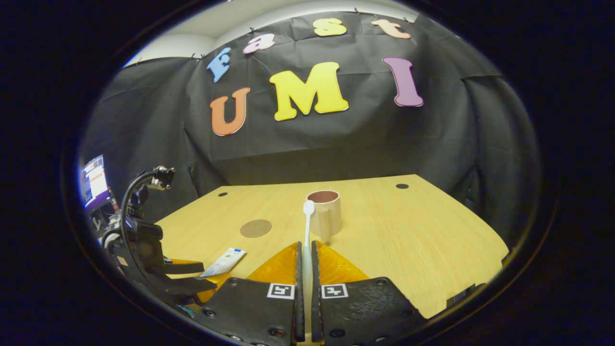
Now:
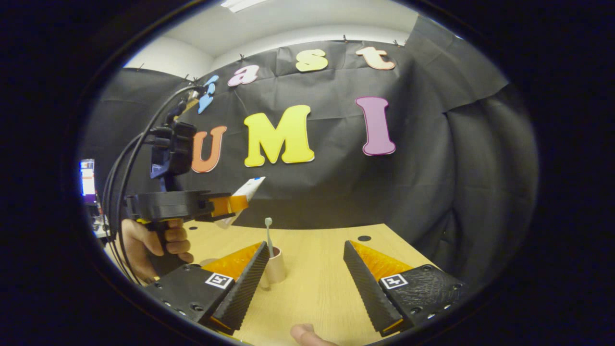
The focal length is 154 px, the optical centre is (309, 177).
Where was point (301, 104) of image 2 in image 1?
[328, 61]
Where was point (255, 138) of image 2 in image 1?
[284, 93]
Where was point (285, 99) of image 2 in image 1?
[310, 58]
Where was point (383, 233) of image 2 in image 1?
[418, 182]
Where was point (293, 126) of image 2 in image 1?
[324, 79]
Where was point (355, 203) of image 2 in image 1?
[390, 152]
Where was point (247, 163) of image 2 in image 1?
[277, 117]
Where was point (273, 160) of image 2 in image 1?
[305, 111]
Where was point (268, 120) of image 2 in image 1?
[296, 76]
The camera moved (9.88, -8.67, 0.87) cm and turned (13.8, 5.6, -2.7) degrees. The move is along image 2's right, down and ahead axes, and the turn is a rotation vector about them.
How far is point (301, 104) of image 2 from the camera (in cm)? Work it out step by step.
Same point in image 1: (328, 61)
Lens distortion: too large to triangulate
Estimated depth ≈ 68.6 cm
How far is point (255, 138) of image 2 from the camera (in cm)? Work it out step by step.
Same point in image 1: (284, 93)
Lens distortion: too large to triangulate
Estimated depth ≈ 72.2 cm
